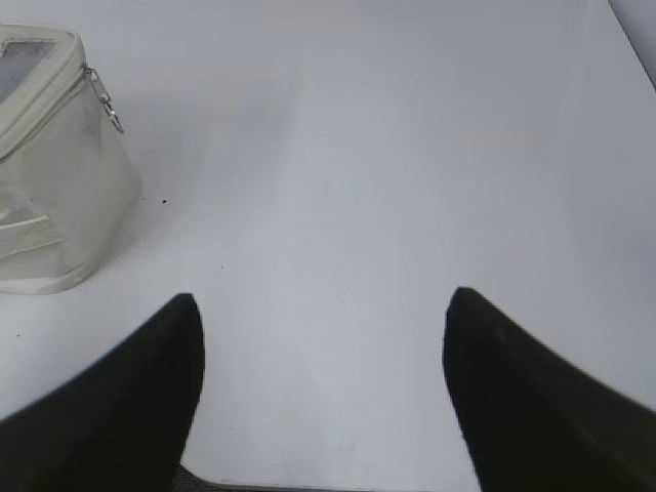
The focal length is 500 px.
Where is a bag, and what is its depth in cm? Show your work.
Location: (69, 179)
Endpoints: (70, 33), (70, 287)
Size in pixels = 287 - 33 = 254 px
Real size ≈ 18.9 cm
Depth = focal length * real size / size in pixels = 500 * 18.9 / 254 = 37.2 cm
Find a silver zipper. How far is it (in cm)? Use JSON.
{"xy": [89, 72], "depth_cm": 33.3}
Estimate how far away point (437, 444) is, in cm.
31.9
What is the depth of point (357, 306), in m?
0.377
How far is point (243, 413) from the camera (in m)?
0.336
